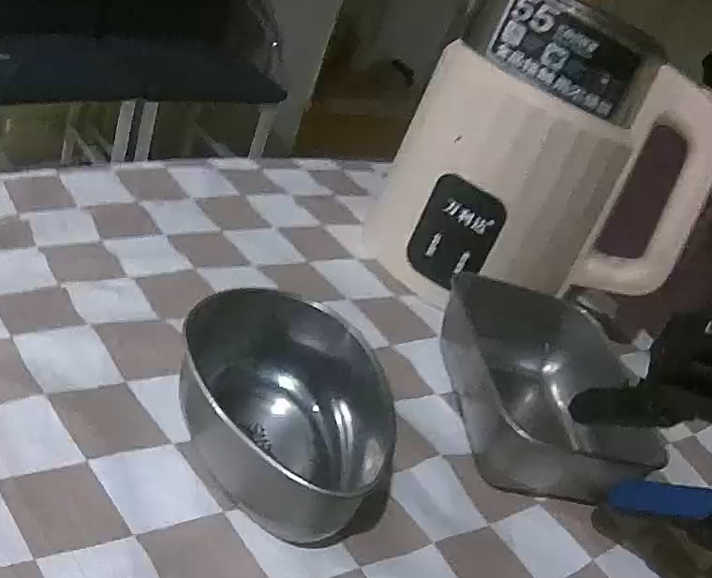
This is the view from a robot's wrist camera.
- Judging by depth only, is the point at (311, 574) nearer to the viewer than the point at (21, 554)? Yes or no?
= no
- Given the point at (698, 503) and the point at (199, 67), return the one closer to the camera.
= point at (698, 503)
- i need the depth for the point at (35, 150)
Give it in millimetres. Digits only.
= 1858
- Camera-to-point at (638, 144) range, in millimetres? Digits only.
= 416
- Camera-to-point at (35, 404) range, in millimetres? Digits only.
= 277
- Using depth, how far is the point at (21, 554) from the point at (35, 404), in millimetres? Digits only.
= 77
- Could you tell me how far apart the point at (698, 503) and the point at (638, 144) really are, in millimetres? Digits only.
= 244
